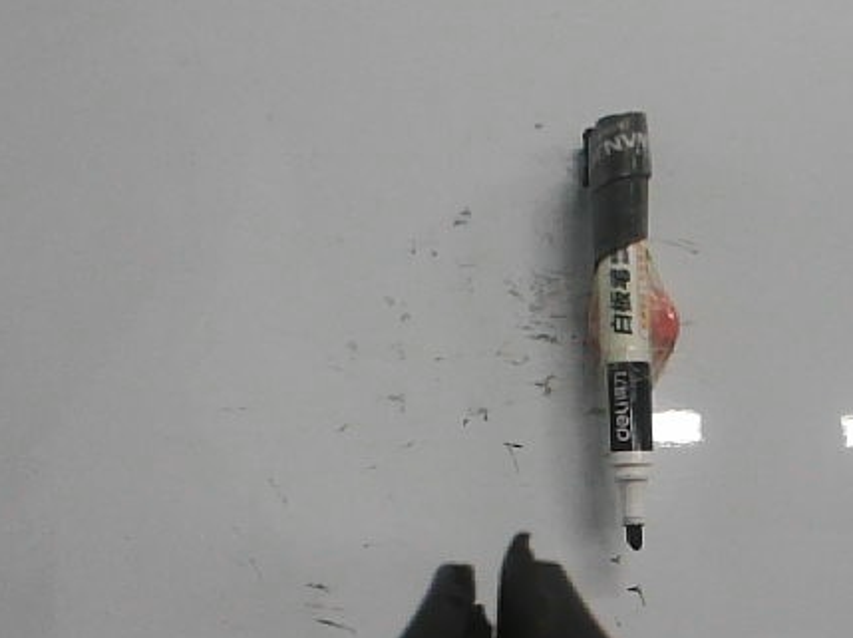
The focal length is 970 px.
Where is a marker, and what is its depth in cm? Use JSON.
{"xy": [629, 297], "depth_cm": 30.6}
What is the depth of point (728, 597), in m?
0.321
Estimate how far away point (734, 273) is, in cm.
33.1
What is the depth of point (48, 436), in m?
0.337
